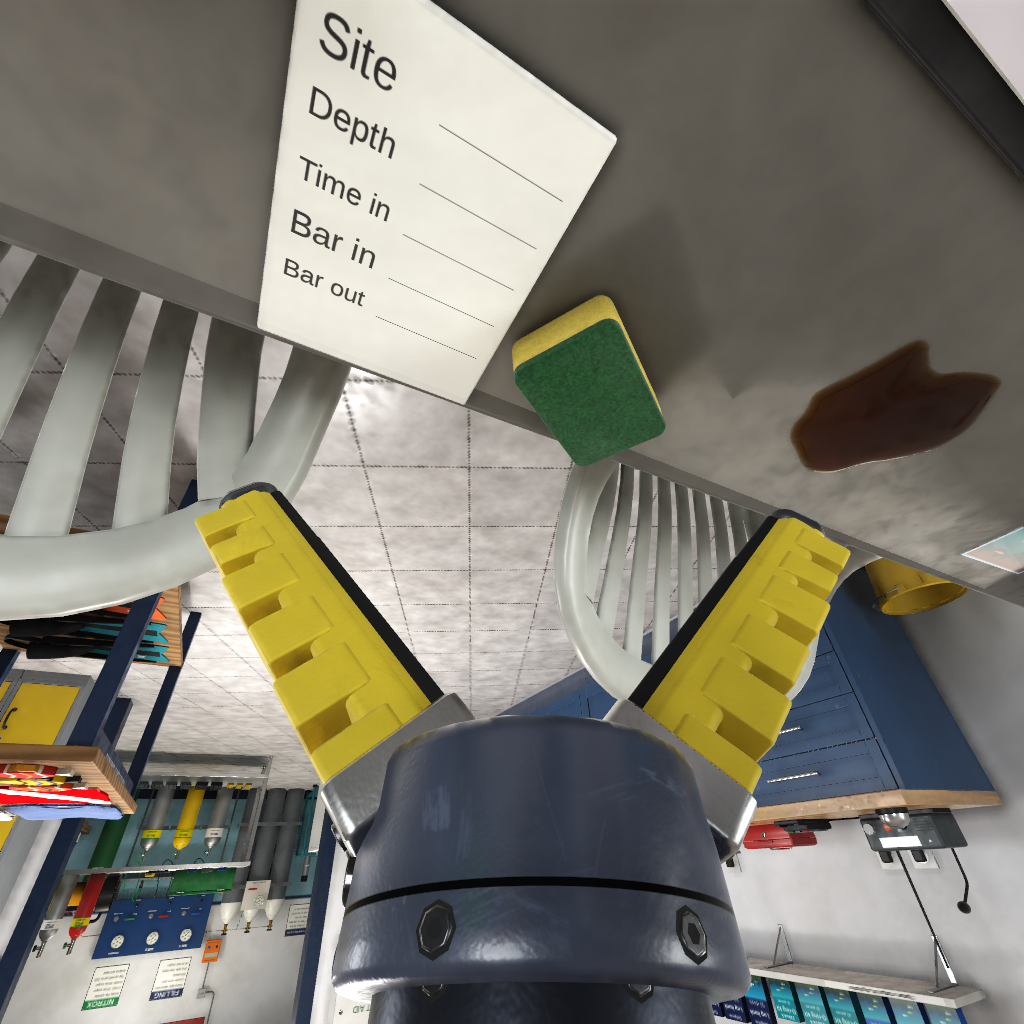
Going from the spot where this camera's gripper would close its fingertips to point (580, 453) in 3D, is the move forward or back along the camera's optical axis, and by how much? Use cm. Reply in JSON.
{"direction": "forward", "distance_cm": 19.6}

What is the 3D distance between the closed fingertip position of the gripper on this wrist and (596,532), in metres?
0.46

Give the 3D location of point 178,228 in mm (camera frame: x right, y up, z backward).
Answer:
(-161, 136, -226)

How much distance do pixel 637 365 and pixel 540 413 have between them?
6.2 centimetres

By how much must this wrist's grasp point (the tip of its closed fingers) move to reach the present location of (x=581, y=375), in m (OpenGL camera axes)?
(0.036, 0.081, -0.145)

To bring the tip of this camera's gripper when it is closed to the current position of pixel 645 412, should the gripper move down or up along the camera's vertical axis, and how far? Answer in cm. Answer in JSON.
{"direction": "up", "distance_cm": 6.5}

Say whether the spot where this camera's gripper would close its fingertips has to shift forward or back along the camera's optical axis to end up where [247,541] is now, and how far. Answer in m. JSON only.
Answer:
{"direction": "back", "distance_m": 0.026}

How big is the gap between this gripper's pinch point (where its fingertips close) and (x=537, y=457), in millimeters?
1333

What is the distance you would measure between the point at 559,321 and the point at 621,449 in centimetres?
9.5

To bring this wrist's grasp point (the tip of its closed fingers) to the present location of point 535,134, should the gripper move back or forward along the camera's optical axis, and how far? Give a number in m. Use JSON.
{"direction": "forward", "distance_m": 0.078}

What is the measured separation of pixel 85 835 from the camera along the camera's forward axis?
5642 mm

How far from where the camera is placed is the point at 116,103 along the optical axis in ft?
0.62

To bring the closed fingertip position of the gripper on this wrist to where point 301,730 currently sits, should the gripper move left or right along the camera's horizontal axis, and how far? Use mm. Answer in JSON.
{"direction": "left", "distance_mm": 35}

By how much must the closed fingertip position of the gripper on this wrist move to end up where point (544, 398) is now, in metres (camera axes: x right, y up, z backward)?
(0.016, 0.071, -0.157)

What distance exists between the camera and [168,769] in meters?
5.13

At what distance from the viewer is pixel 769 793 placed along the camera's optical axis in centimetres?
176.1

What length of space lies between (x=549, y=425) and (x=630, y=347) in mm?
67

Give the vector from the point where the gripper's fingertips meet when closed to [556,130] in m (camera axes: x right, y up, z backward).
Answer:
(0.015, 0.165, -0.077)

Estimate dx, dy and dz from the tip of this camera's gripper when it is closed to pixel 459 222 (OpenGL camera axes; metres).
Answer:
(-0.029, 0.143, -0.104)

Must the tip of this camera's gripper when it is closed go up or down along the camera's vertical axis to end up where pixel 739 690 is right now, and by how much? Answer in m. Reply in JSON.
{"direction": "down", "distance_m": 0.026}
